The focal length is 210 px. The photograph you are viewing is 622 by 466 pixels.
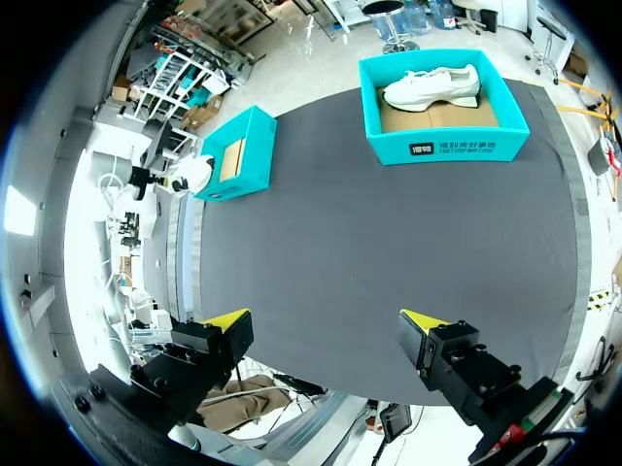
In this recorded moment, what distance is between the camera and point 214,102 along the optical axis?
8.362 ft

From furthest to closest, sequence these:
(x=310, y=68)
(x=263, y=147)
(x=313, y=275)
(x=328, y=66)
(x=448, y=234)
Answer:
(x=310, y=68) > (x=328, y=66) > (x=263, y=147) > (x=313, y=275) > (x=448, y=234)

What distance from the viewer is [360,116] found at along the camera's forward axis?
0.543 metres

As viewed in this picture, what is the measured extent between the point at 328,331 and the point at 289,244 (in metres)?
0.287

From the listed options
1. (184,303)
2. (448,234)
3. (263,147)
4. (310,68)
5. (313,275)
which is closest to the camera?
(448,234)

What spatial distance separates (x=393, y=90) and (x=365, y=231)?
0.401 metres

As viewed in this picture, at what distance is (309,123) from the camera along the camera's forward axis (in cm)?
63.2

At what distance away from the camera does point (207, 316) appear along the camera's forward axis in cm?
85.3

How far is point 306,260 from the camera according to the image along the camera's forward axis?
0.587 m

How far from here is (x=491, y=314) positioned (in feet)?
1.115

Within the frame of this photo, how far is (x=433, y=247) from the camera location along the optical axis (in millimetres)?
428

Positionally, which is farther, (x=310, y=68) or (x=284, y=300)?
(x=310, y=68)

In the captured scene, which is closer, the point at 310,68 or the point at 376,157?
the point at 376,157

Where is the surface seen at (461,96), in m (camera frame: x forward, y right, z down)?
(0.354, 0.360, -0.380)

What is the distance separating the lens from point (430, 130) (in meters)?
0.319

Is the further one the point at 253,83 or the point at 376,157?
the point at 253,83

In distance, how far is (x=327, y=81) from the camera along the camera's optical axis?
5.267 feet

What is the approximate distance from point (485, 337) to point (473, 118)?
56.5 cm

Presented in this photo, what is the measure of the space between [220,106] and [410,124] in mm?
3649

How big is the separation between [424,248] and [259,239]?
0.527m

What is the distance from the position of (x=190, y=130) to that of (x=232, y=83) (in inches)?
60.07

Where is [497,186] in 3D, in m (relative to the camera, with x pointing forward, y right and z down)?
(0.354, 0.413, -0.126)

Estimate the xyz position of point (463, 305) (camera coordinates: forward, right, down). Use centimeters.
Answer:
(38.0, 31.8, 15.4)
